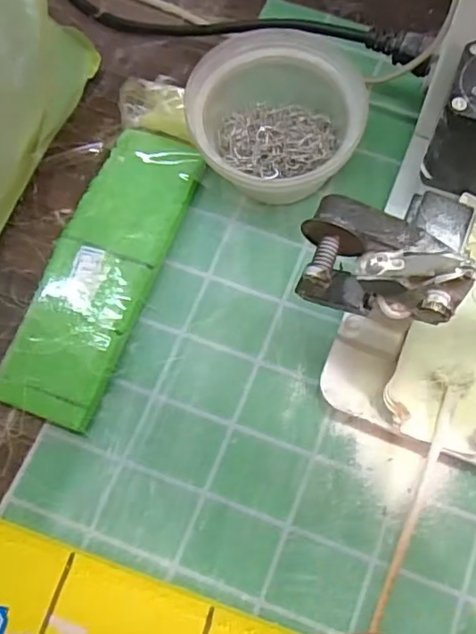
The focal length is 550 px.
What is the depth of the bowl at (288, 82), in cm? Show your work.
Endpoints: (184, 108), (368, 108)
Real size ≈ 11.1 cm
Size in the image = 368 - 184 = 184 px
Distance from the camera = focal length * real size / size in the image = 550 * 11.1 / 184 = 33.2 cm
